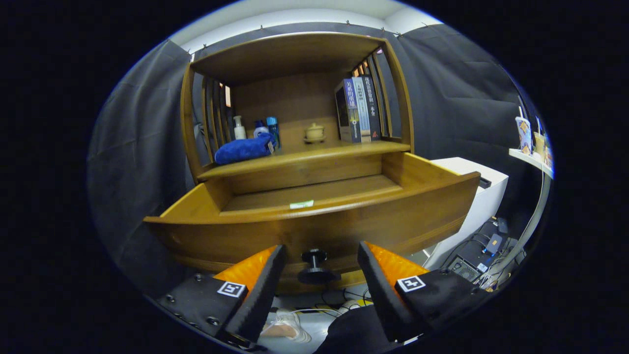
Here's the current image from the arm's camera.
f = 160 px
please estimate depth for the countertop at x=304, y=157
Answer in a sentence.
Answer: That's 34.0 cm.
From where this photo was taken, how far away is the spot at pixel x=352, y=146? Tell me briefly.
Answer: About 42.2 cm from the camera.
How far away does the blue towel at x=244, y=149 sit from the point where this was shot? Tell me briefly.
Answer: Depth: 42.2 cm.
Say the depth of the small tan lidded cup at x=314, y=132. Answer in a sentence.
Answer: I'd estimate 58.1 cm.
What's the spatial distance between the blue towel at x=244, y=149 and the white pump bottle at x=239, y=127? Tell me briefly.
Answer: Somewhere around 24.1 cm.
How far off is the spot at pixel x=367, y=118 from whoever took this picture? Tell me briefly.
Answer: Maybe 46.3 cm.
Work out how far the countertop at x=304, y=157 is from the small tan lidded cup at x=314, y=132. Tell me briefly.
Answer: Estimated: 28.6 cm.
